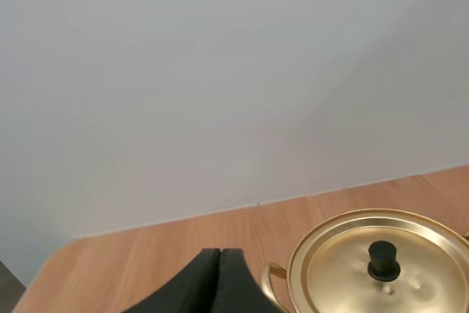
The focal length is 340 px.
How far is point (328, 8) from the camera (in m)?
0.388
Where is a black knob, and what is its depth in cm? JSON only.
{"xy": [383, 267], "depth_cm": 28.2}
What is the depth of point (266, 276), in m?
0.298
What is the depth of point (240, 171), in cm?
50.1
